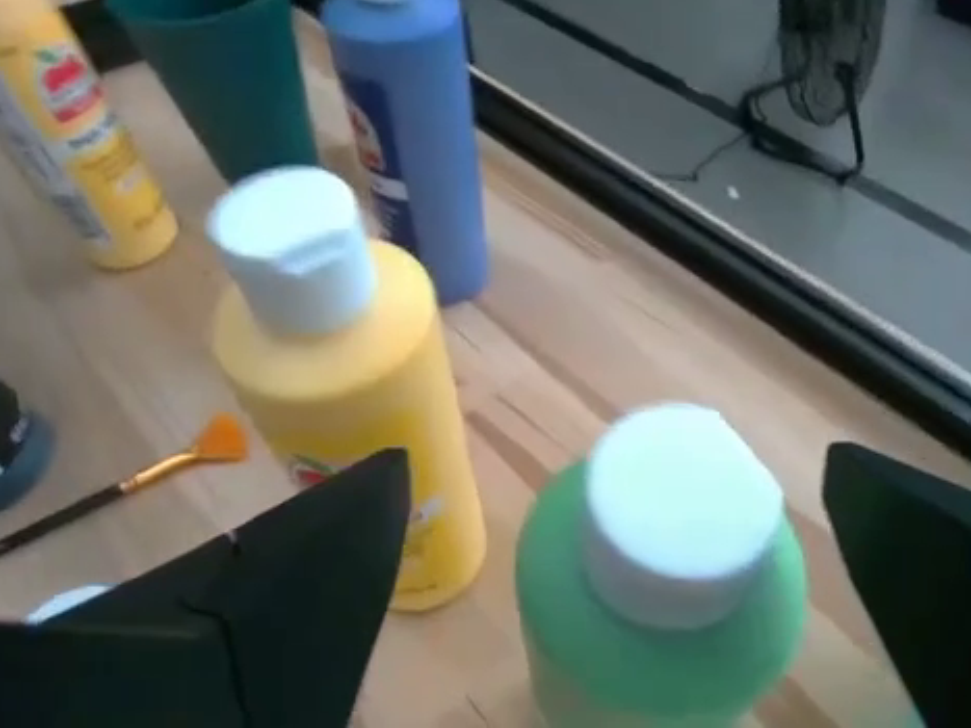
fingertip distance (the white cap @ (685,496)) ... 18 mm.
